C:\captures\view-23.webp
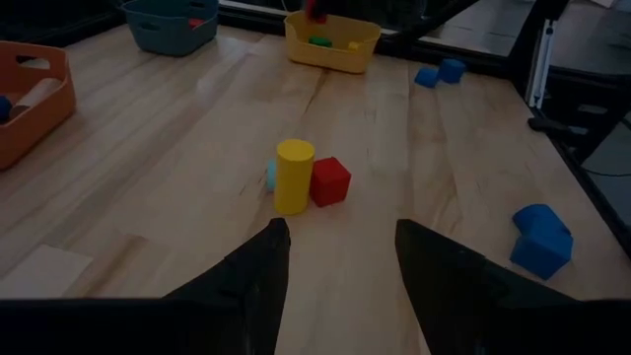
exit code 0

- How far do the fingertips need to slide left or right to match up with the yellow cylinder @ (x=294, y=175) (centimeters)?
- 2.9 cm left
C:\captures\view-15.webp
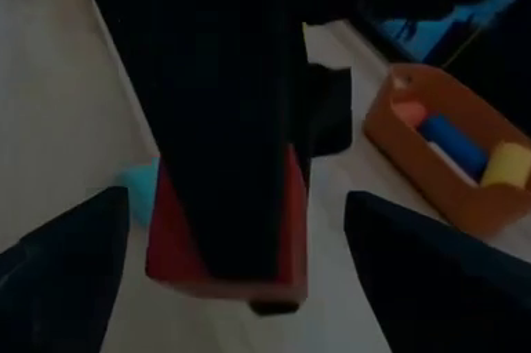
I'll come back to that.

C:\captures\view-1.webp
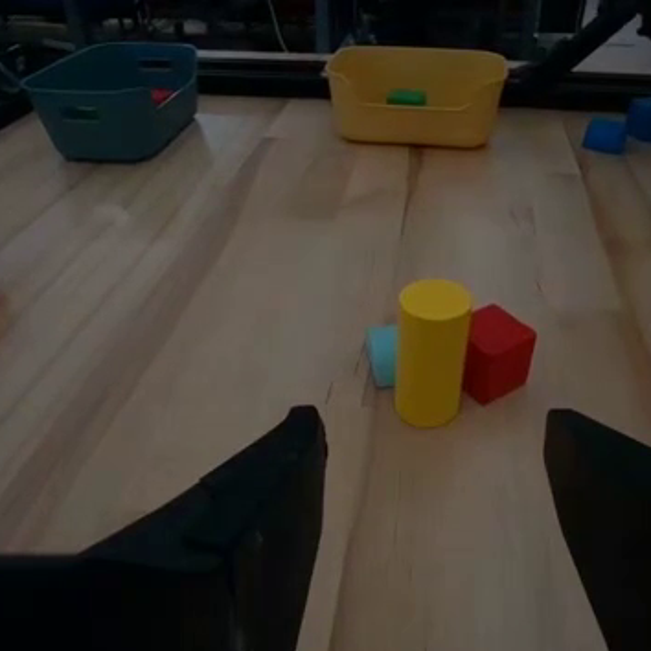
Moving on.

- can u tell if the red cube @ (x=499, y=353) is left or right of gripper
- right
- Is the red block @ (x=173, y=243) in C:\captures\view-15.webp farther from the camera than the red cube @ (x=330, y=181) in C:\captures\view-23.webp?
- no
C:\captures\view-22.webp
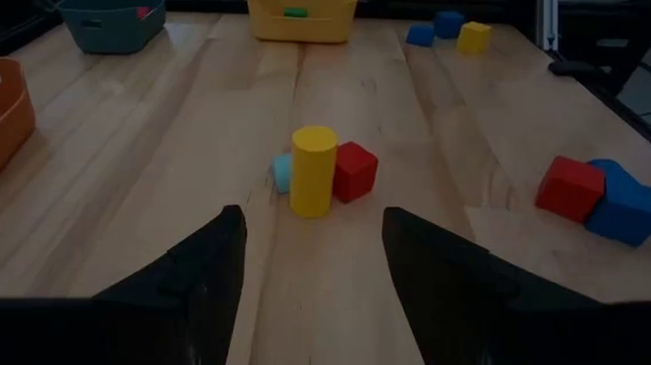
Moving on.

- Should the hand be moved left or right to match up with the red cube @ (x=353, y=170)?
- right
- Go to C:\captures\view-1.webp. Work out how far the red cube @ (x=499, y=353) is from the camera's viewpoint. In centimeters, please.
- about 25.5 cm
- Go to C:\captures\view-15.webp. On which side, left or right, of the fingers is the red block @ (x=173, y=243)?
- left
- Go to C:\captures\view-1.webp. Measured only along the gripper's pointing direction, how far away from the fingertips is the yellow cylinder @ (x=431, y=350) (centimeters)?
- about 12.2 cm
